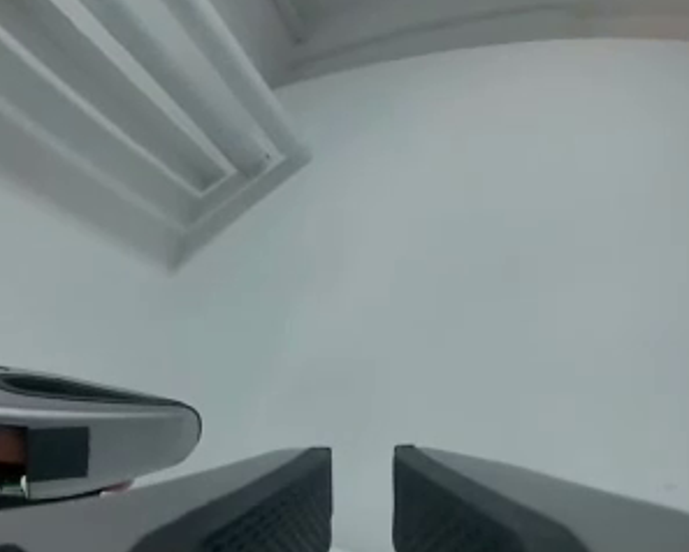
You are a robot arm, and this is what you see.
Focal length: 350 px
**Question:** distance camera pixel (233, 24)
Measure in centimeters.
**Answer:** Somewhere near 153.1cm.

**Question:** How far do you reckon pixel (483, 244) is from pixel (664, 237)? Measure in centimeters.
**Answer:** That's roughly 45.7cm.

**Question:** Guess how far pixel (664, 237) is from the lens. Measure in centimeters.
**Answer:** Looks like 66.1cm.

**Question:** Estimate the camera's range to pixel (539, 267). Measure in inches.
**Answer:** The camera is 30.6in from pixel (539, 267).

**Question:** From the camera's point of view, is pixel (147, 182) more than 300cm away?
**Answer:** No

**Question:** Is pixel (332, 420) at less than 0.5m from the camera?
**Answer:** No

